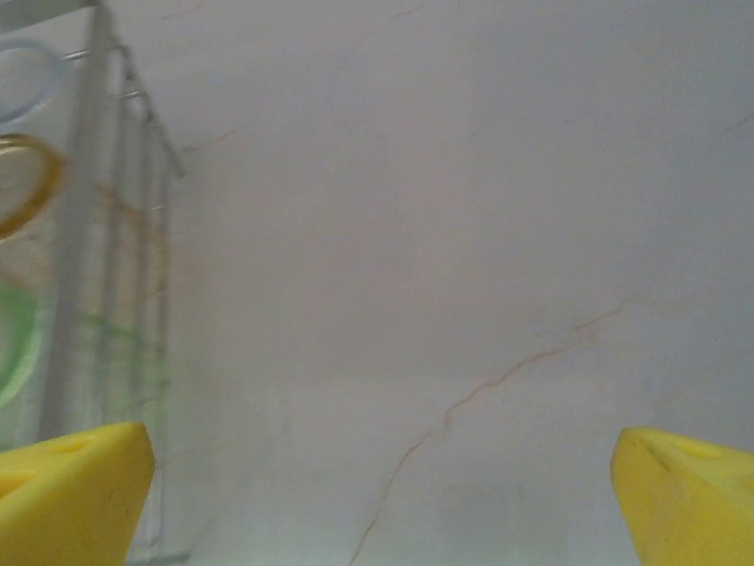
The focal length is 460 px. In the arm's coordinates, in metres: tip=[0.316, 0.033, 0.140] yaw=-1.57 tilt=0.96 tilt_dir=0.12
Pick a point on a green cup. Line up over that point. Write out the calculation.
Green cup: at (18, 336)
Going straight down, the gripper lands at: (429, 489)
Error right in the picture ≈ -0.166 m
Error up in the picture ≈ 0.055 m
Picture right, in the arm's axes = (cos(yaw), sin(yaw)) = (cos(-1.57), sin(-1.57)) = (0.001, -1.000)
Picture up, in the arm's axes = (-sin(yaw), cos(yaw)) = (1.000, 0.001)
Move = error right · picture right + error up · picture up = -0.166 · (0.001, -1.000) + 0.055 · (1.000, 0.001) = (0.055, 0.166) m
Target = tip + move = (0.316, 0.033) + (0.055, 0.166) = (0.371, 0.199) m
Length of the move = √(0.055² + 0.166²) = 0.175 m
Lined up already (within 0.02 m)? 0.175 ≥ 0.02, so no
